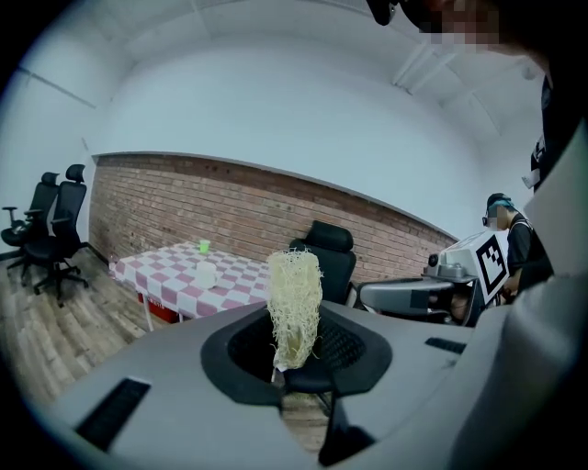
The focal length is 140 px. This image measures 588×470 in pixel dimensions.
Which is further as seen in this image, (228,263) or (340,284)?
(340,284)

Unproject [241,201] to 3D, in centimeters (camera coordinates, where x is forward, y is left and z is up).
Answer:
(102.8, 41.0, 25.3)

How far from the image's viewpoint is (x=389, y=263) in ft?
3.903

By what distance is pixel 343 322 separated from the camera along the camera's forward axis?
0.074m

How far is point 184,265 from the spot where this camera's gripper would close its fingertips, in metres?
0.836

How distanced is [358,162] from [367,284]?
106.0 cm

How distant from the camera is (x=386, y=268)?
46.93 inches

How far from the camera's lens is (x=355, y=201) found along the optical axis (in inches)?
43.10

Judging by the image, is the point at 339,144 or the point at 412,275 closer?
the point at 339,144

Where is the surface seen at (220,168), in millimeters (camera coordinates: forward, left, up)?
(987, 596, 531)

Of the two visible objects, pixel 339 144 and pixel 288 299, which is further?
pixel 339 144

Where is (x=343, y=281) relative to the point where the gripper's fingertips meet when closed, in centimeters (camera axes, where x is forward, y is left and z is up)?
(88.5, -36.7, -30.9)

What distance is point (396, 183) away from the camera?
954mm

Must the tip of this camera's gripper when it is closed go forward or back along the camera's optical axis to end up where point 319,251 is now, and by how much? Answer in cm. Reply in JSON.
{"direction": "forward", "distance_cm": 86.0}

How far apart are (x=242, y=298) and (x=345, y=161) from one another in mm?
1078

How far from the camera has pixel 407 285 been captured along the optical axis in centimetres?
10.8

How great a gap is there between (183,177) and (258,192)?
2.322ft

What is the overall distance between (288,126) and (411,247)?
5.245 feet

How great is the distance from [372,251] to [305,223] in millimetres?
673

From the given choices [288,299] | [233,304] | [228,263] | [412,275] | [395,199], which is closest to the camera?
[288,299]

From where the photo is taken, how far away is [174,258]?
0.680m

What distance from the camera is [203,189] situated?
99.6 centimetres

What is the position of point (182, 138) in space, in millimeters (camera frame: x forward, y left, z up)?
(799, 889, 767)

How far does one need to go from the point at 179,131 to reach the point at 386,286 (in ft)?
4.969

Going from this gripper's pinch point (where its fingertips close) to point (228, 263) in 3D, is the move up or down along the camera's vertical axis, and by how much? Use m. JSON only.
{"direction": "down", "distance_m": 0.147}

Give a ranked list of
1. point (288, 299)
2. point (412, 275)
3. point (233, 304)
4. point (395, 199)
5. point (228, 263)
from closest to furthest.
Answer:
point (288, 299)
point (233, 304)
point (228, 263)
point (395, 199)
point (412, 275)

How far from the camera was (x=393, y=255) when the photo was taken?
118.5cm
